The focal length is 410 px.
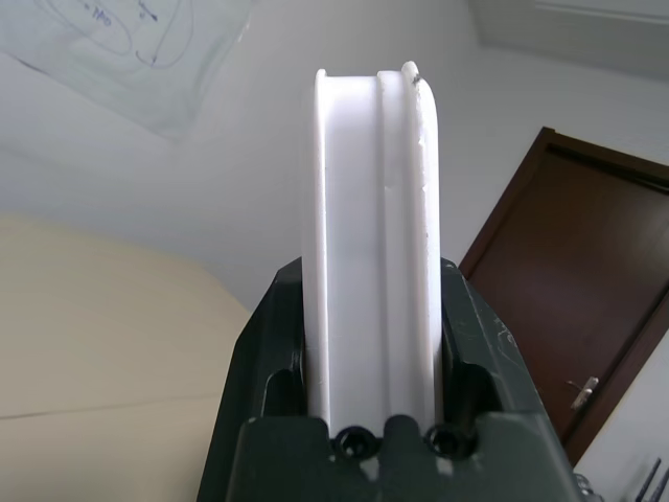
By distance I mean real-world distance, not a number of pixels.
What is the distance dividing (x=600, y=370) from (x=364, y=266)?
6.967 feet

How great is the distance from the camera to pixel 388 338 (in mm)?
82

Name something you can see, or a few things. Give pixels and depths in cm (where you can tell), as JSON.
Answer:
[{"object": "brown door", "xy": [585, 294]}, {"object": "white pencil case", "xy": [371, 263], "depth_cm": 8.3}]

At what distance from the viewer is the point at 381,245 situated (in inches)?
3.28

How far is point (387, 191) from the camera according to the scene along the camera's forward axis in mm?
84

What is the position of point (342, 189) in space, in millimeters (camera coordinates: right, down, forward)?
(1, -13, 84)

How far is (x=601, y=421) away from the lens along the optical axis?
1774 millimetres

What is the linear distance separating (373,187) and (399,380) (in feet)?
0.128

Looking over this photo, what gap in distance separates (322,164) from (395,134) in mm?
17

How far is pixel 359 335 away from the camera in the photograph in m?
0.083

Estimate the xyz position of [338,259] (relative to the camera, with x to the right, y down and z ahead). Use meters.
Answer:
(0.000, 0.001, 0.083)

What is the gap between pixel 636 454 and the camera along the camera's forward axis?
171.2cm

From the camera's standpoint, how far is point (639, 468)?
67.07 inches

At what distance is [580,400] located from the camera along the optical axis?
1.800m

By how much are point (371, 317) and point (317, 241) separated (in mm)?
19
